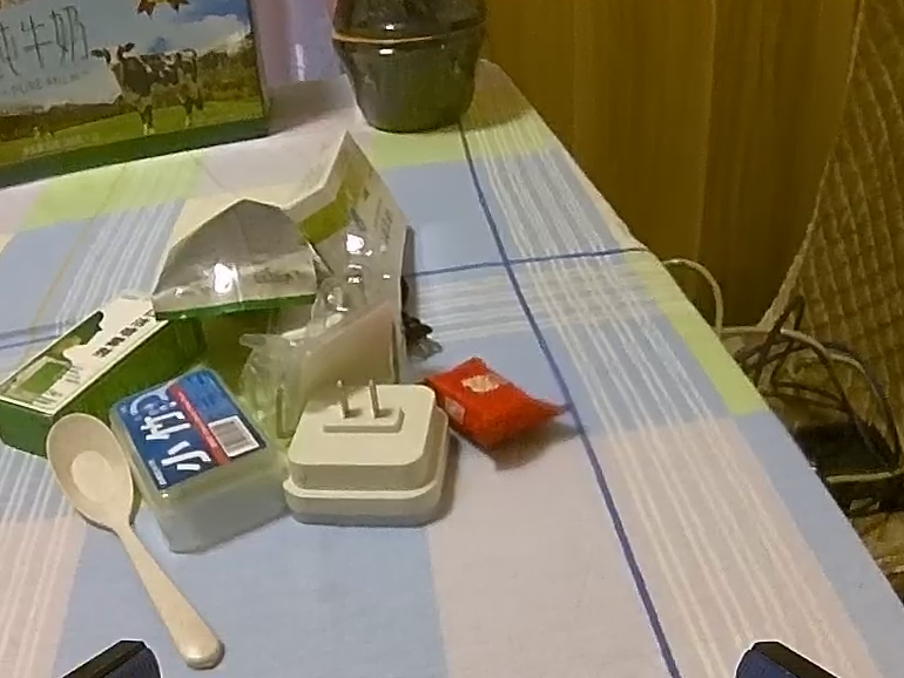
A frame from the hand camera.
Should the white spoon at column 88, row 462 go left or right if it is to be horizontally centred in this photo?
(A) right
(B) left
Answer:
(A)
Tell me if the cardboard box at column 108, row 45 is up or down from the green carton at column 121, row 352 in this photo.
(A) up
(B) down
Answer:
(A)
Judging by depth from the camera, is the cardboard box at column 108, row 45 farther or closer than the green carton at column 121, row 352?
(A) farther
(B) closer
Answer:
(A)
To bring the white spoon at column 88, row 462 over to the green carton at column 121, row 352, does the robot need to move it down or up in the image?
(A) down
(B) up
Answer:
(B)
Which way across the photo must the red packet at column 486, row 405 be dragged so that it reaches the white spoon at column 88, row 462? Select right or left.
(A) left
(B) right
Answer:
(A)
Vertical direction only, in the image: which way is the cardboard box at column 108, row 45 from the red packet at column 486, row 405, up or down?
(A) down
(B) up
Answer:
(B)
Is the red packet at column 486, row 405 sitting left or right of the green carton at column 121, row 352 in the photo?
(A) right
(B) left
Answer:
(A)
